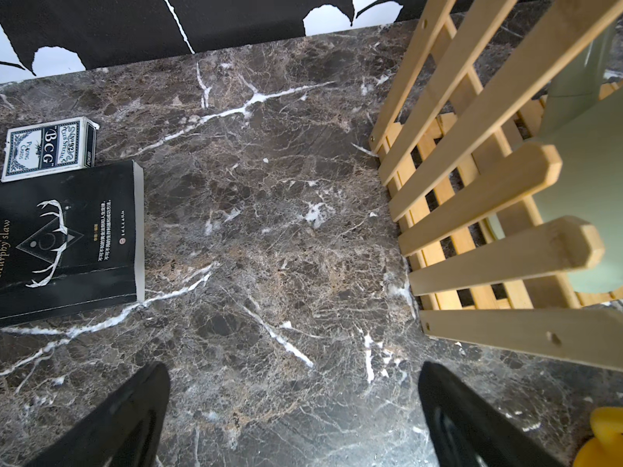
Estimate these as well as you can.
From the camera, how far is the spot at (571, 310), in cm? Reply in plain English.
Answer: Estimated at 12.4 centimetres.
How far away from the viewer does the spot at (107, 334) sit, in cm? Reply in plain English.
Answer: Close to 24.7 centimetres.
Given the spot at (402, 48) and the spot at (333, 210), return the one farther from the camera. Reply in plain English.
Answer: The spot at (402, 48) is further.
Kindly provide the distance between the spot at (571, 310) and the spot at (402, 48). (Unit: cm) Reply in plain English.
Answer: ~35.4 centimetres
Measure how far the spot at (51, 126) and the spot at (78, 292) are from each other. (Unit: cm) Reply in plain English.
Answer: Close to 19.3 centimetres.
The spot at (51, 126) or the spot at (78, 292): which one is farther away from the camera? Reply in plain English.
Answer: The spot at (51, 126), it's more distant.
